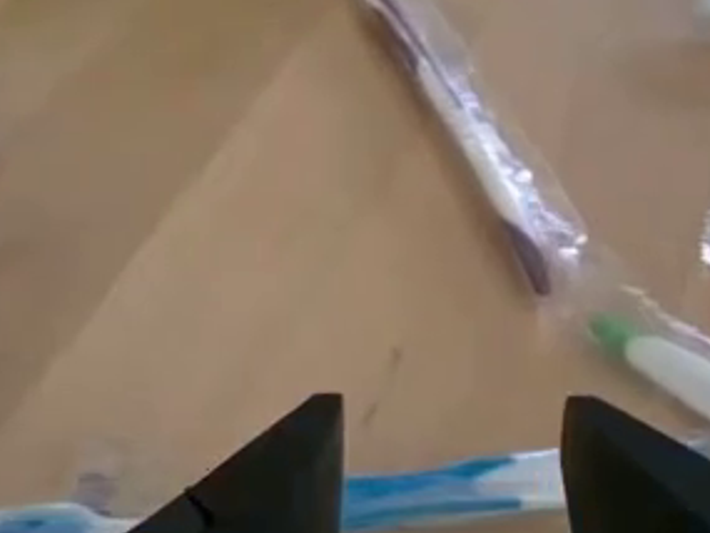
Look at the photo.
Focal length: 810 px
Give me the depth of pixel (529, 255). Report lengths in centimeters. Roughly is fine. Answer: Approximately 23cm.
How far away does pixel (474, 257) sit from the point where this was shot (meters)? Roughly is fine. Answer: I'd say 0.23m.
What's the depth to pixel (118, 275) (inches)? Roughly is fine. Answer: Depth: 8in.
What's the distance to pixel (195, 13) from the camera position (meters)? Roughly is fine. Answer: 0.26m.
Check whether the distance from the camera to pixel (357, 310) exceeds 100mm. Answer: yes
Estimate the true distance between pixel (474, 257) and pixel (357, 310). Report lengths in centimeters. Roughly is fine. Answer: Looks like 4cm.
